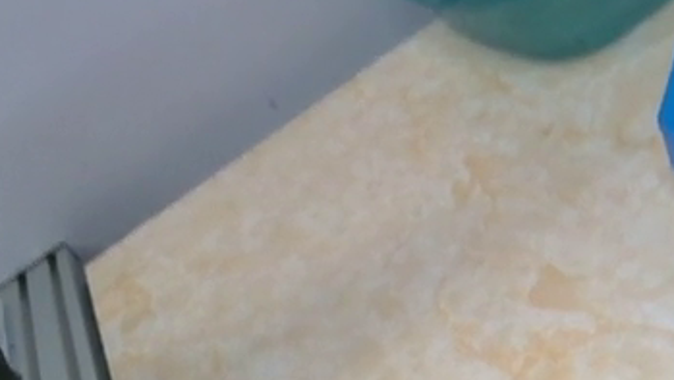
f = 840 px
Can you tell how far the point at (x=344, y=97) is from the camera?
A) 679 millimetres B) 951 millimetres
A)
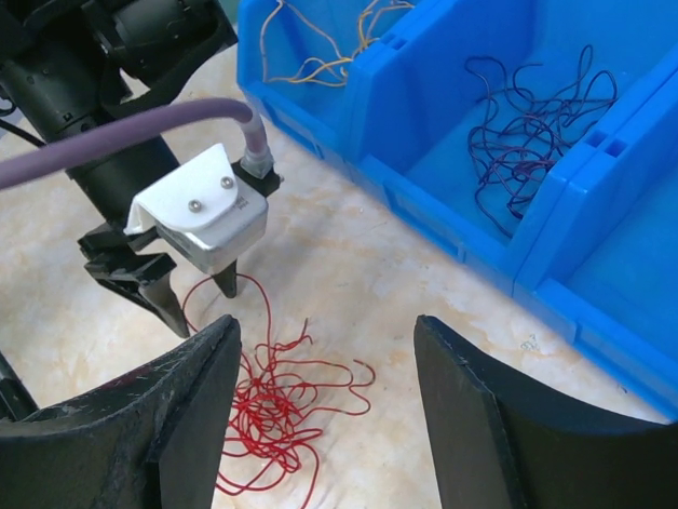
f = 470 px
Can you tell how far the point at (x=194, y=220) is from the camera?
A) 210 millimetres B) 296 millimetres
A)
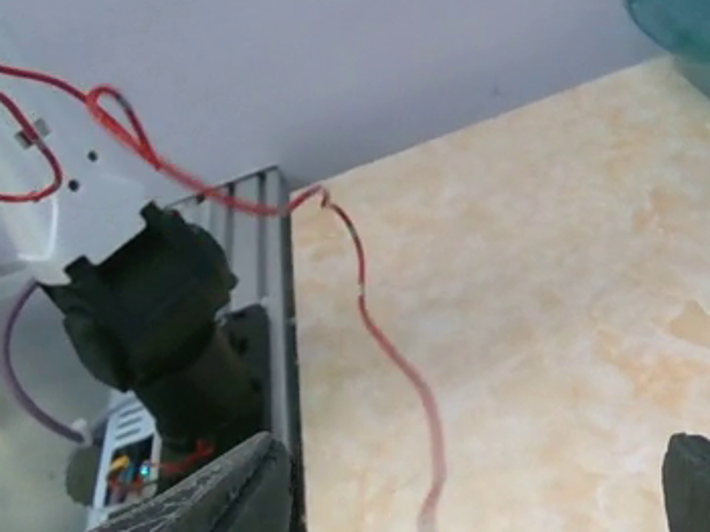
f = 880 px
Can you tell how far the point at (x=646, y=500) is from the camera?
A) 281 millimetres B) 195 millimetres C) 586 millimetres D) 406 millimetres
D)
